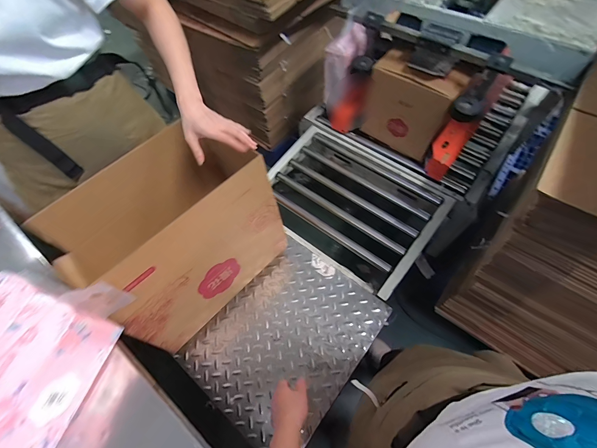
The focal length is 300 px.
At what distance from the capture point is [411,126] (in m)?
1.021

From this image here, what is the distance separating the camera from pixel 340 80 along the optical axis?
1.036 metres

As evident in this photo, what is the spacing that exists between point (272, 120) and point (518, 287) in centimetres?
123.2

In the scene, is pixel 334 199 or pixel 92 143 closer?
pixel 92 143

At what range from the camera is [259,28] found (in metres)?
1.011

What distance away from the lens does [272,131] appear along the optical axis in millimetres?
1556

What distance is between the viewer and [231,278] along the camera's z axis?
0.793 metres

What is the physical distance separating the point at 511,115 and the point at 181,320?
1.476 m

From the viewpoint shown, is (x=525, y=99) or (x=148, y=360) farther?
(x=525, y=99)

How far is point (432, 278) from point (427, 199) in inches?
20.14

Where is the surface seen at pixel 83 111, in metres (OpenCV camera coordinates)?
(-0.437, -0.229, 0.582)

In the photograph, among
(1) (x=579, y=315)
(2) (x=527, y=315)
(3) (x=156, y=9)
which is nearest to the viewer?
(3) (x=156, y=9)

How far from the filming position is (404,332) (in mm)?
1280

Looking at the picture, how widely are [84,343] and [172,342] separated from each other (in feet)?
1.031

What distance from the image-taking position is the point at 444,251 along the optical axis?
1.369 m

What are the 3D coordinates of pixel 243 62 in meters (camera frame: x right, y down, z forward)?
(-0.217, -0.638, 1.154)

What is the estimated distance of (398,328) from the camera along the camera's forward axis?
1286 millimetres

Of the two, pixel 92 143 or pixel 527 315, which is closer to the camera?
pixel 92 143

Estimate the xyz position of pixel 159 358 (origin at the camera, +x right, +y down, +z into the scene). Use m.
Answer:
(-0.378, 0.364, 0.796)

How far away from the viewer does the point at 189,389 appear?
0.783 metres

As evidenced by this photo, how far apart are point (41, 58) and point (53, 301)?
0.397 meters

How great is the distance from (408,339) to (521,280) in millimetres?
597

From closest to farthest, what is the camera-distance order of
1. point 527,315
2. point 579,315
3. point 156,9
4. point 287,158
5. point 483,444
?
1. point 483,444
2. point 156,9
3. point 579,315
4. point 527,315
5. point 287,158
